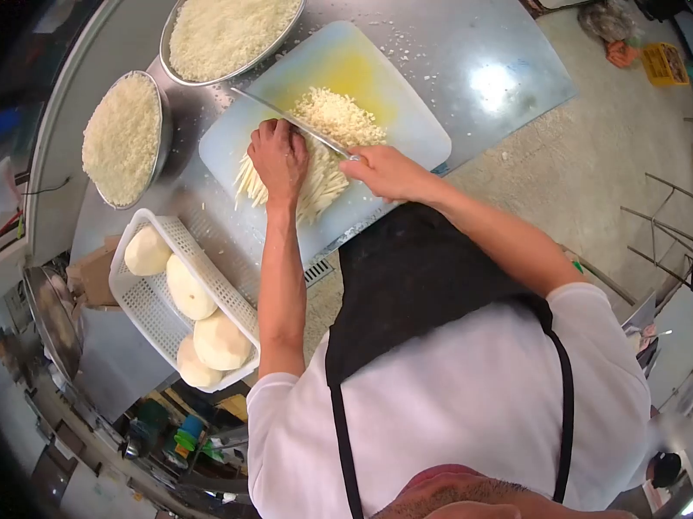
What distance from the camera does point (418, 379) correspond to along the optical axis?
0.636ft

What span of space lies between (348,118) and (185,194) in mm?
424

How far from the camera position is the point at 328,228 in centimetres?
49.8

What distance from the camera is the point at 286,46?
0.395m

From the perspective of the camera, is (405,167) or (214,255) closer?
(405,167)

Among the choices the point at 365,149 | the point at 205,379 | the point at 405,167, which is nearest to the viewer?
the point at 405,167

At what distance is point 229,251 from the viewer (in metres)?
0.578

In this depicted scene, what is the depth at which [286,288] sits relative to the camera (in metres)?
0.396

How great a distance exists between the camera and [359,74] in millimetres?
393

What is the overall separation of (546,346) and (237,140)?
556mm

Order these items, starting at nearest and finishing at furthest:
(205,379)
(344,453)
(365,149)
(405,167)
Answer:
(344,453)
(405,167)
(365,149)
(205,379)

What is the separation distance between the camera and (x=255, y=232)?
0.544 metres

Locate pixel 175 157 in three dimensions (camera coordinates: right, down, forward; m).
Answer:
(-0.413, -0.238, 0.505)

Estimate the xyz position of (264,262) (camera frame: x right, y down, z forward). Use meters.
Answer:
(-0.128, 0.004, 0.407)

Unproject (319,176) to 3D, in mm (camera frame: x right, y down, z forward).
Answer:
(-47, -138, 430)

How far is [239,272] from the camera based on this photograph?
593mm

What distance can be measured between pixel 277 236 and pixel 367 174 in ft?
0.537

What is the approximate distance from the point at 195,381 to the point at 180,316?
0.211m

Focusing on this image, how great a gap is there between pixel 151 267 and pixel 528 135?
70.48 inches

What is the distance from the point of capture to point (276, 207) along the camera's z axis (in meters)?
0.400

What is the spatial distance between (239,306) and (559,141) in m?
1.823

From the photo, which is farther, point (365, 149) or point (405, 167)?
point (365, 149)
